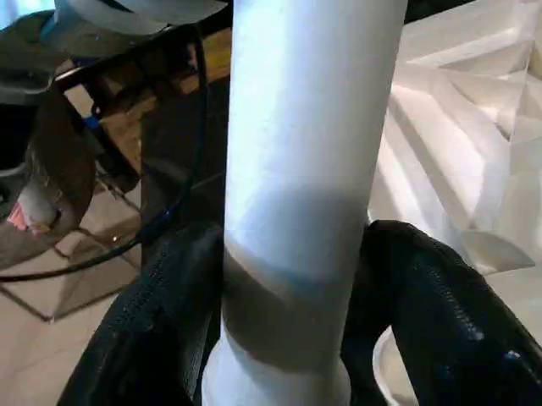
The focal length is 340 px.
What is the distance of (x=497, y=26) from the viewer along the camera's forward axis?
479 millimetres

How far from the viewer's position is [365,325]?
0.792 ft

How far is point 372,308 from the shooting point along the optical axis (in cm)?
24.8

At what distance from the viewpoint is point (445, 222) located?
0.274m

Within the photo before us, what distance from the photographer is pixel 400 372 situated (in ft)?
0.601

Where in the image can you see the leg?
(296, 169)
